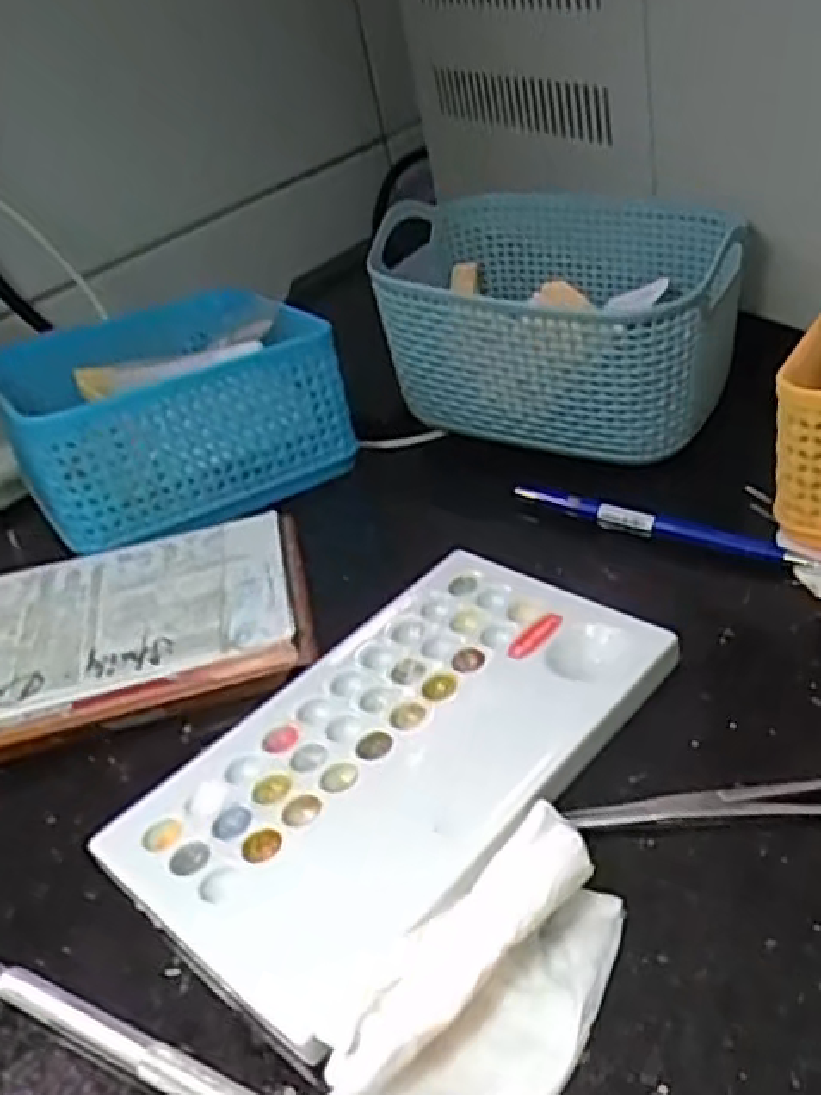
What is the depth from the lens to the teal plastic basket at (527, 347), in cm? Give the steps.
Edges: (368, 274), (745, 274)
Actual span parallel to the image plane ~ 18.2 cm
Span in the image = 745 - 368 = 377 px
Focal length ~ 960 px
Depth = focal length * actual span / span in the image = 960 * 18.2 / 377 = 46.3 cm
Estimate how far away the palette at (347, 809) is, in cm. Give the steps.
Edges: (567, 592), (211, 989)
Actual span parallel to the image plane ~ 15.5 cm
Span in the image = sqrt((567 - 211)**2 + (989 - 592)**2) = 533 px
Depth = focal length * actual span / span in the image = 960 * 15.5 / 533 = 27.9 cm
